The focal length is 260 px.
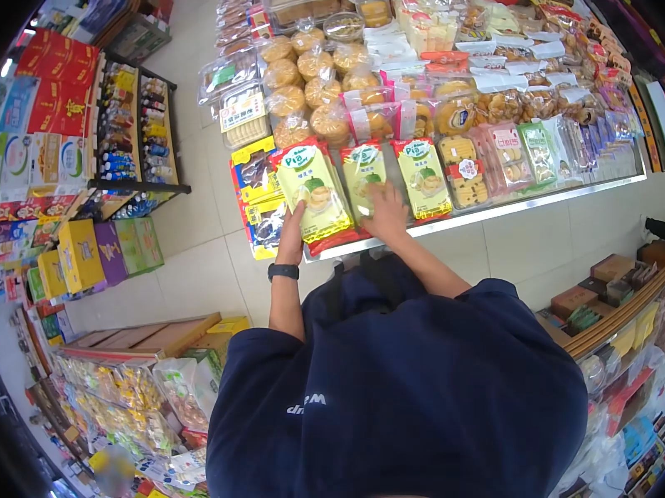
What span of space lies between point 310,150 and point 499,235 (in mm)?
1445

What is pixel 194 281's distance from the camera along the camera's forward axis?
172.9 centimetres

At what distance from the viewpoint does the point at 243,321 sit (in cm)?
161.6

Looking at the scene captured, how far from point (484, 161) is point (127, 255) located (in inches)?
77.62

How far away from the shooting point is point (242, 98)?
640 millimetres

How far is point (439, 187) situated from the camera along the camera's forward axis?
24.10 inches

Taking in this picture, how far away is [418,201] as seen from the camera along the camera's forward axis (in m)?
0.62

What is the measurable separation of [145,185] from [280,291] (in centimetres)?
133.8

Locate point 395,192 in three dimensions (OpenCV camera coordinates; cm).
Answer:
(15.2, -13.8, 59.4)

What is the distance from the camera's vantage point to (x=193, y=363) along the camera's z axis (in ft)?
3.20

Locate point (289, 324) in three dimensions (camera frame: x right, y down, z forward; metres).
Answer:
(-0.081, 0.141, 0.459)

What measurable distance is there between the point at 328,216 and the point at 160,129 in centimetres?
162.8

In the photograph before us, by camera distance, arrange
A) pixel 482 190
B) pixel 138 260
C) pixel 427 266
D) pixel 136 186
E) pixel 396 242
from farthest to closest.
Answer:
1. pixel 138 260
2. pixel 136 186
3. pixel 482 190
4. pixel 396 242
5. pixel 427 266

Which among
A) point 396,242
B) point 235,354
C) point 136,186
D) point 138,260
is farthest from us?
point 138,260

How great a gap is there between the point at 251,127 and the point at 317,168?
0.30 meters

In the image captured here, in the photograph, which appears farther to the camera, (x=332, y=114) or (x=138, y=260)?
(x=138, y=260)

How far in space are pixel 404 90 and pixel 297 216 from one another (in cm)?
38.6

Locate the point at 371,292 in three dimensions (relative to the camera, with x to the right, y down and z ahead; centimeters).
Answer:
(7.1, 8.0, 45.9)

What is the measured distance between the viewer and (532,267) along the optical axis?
5.020 feet

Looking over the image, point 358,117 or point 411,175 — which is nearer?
point 358,117

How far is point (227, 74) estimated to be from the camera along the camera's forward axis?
2.172ft

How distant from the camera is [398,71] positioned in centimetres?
50.5

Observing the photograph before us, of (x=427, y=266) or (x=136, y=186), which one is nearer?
(x=427, y=266)
